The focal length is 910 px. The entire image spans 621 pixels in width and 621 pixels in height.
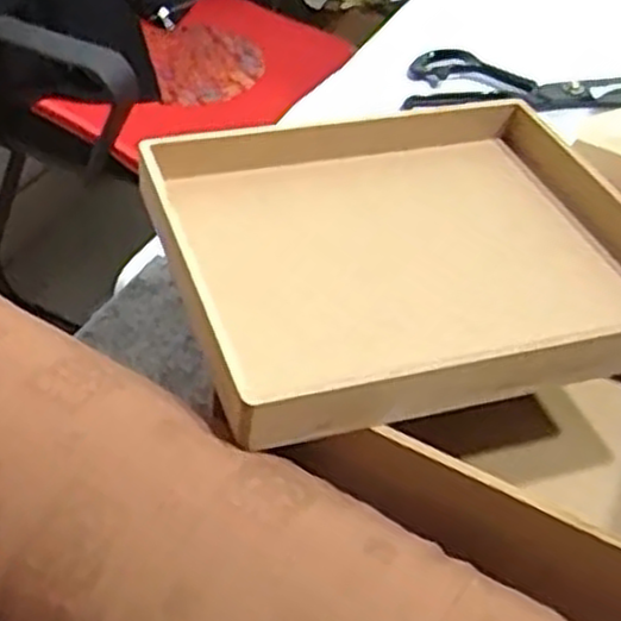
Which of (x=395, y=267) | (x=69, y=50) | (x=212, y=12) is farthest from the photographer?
(x=212, y=12)

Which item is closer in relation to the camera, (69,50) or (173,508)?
(173,508)

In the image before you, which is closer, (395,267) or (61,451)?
(61,451)

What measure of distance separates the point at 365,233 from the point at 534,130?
110 millimetres

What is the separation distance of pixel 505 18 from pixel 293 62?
0.961ft

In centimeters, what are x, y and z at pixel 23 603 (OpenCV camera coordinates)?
(-10.0, 10.2, 31.6)

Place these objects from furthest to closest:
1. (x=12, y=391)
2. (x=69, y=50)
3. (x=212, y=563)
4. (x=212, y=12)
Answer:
(x=212, y=12) > (x=69, y=50) > (x=12, y=391) > (x=212, y=563)

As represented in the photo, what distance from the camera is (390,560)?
1.048 feet

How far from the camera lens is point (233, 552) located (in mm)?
312

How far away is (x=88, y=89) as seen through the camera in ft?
3.724

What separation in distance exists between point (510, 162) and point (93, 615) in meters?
0.324

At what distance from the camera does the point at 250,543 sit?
1.031 feet

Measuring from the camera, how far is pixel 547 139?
19.52 inches

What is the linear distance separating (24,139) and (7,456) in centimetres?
91.6

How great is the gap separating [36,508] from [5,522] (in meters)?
0.012

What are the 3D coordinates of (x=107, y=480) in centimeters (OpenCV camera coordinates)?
(-7.4, 6.1, 32.9)

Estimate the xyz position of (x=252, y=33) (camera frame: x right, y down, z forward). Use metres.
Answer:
(-0.086, -0.408, 1.324)

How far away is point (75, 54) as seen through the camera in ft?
3.328

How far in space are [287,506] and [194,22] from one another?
1.136 meters

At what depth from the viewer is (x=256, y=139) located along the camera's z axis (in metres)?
0.477

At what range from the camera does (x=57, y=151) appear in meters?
1.167

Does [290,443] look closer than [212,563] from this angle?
No

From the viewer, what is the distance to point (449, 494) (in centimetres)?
36.4
